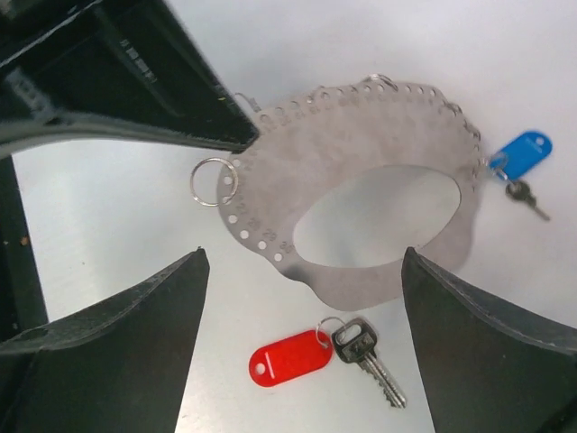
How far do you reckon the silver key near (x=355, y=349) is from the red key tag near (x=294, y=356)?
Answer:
3.5 cm
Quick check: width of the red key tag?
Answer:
2.1 cm
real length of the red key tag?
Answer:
4.9 cm
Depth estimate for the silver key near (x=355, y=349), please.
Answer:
21.9 cm
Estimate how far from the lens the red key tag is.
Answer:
22.0 cm
